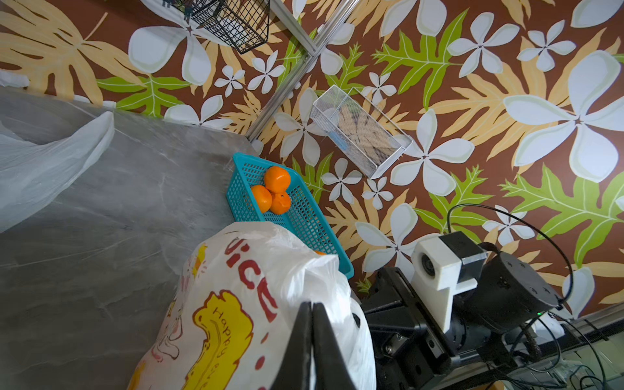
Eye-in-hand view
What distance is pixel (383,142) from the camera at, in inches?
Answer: 27.3 inches.
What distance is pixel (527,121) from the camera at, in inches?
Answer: 21.2 inches.
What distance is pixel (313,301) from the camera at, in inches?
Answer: 4.2 inches.
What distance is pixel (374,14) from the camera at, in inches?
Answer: 27.1 inches.
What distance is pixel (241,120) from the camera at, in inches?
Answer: 32.4 inches.
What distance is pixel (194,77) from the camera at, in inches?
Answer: 22.8 inches.
